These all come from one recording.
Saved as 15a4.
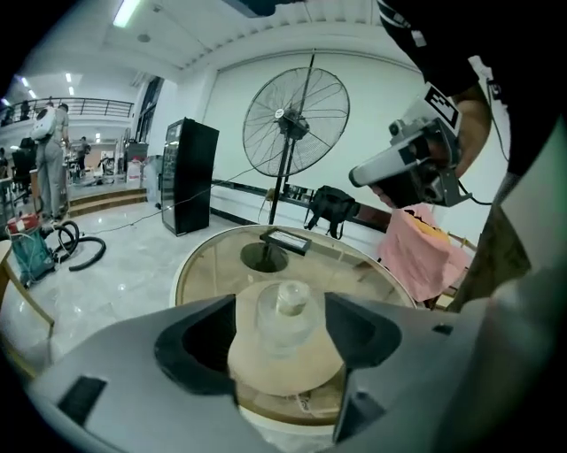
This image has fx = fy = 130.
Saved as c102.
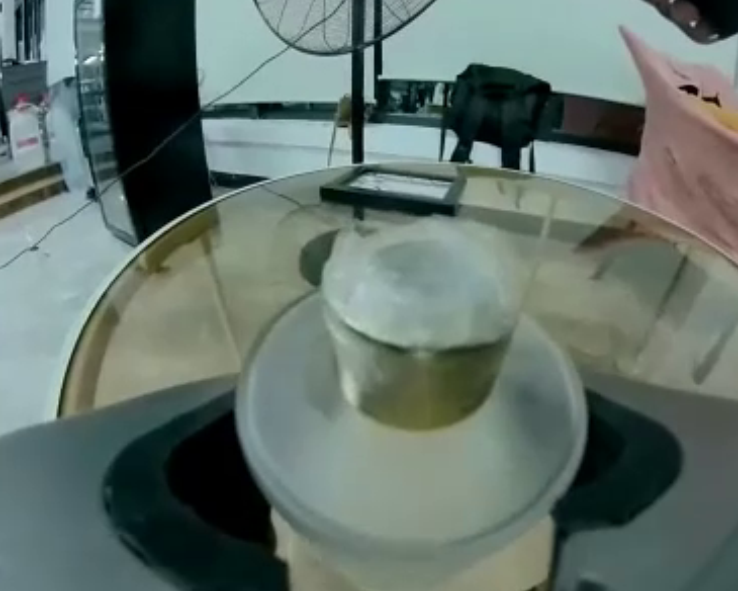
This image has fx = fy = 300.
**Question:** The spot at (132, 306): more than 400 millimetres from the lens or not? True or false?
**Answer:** false

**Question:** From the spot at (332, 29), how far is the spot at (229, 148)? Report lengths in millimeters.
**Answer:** 1261 millimetres

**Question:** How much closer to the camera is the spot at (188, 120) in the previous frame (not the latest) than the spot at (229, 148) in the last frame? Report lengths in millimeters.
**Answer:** 834 millimetres

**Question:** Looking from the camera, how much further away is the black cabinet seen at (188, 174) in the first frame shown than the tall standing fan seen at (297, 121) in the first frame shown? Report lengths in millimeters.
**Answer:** 268 millimetres

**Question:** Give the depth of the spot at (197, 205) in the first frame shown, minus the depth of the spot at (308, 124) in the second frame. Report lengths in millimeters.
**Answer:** -203 millimetres

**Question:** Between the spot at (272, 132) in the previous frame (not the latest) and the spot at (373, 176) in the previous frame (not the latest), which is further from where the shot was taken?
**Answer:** the spot at (272, 132) in the previous frame (not the latest)

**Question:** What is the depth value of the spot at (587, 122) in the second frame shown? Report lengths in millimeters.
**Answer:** 1073 millimetres

